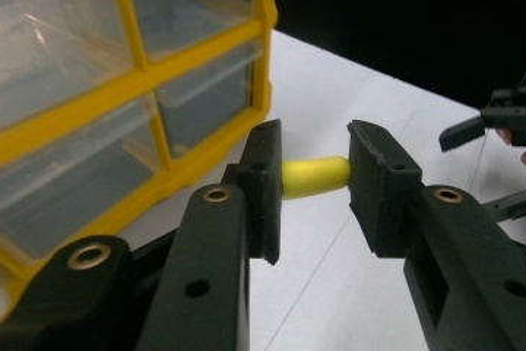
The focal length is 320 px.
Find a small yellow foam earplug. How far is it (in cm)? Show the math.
Location: (317, 176)
Opposite edges: (315, 160), (318, 193)
Apparent size = √((318 - 315)² + (193 - 160)²) = 33 px
Actual size ≈ 1.0 cm
Distance from the camera = focal length × actual size / apparent size = 320 × 1.0 / 33 = 9.7 cm
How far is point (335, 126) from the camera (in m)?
0.39
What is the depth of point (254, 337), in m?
0.22
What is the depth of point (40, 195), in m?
0.19
